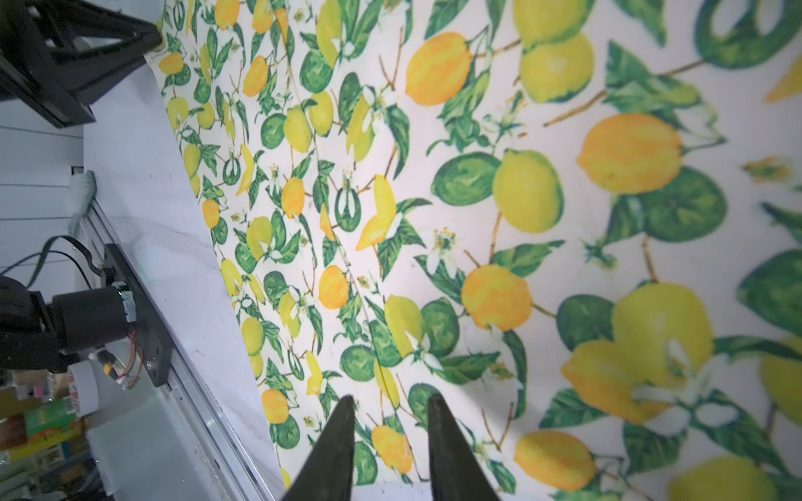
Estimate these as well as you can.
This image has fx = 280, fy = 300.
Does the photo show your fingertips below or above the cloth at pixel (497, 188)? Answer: The fingertips appear below the cloth at pixel (497, 188) in the photo.
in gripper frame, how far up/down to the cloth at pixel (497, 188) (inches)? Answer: In the gripper frame, the vertical correction needed to align with the cloth at pixel (497, 188) is 2.4 in up.
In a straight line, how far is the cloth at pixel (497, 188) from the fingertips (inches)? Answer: Right now, the cloth at pixel (497, 188) is 3.2 in from the gripper tips.
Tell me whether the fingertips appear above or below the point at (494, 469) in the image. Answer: In the image, the fingertips are above the point at (494, 469).
